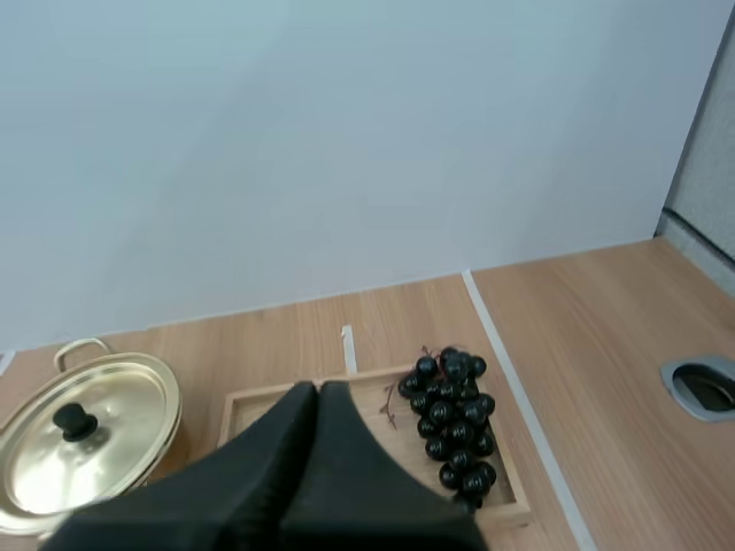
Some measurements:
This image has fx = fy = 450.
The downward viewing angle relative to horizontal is 40 deg.
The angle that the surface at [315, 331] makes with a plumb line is 90 deg.
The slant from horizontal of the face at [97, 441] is 8 deg.
